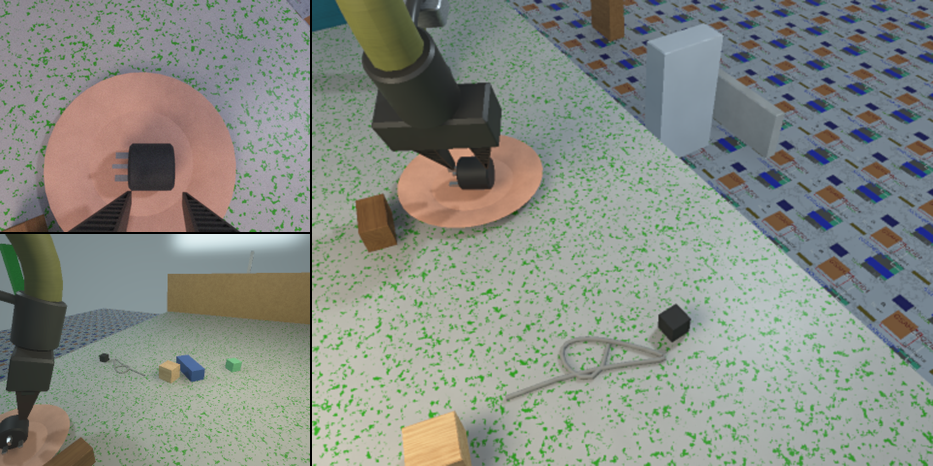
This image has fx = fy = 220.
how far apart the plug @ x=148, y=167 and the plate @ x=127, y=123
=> 3 inches
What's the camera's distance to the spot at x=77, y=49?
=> 10 inches
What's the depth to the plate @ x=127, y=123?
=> 9 inches
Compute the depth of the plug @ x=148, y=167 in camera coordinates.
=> 7 inches
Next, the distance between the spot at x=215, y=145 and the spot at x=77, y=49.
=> 8 inches
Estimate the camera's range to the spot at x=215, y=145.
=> 9 inches
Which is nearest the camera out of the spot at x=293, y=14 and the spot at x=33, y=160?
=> the spot at x=33, y=160
